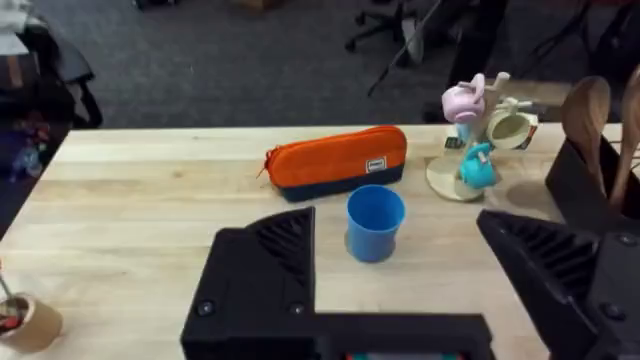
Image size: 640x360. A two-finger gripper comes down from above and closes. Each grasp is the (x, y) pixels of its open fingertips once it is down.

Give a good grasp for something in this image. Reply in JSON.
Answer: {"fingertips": [[375, 261], [378, 225]]}

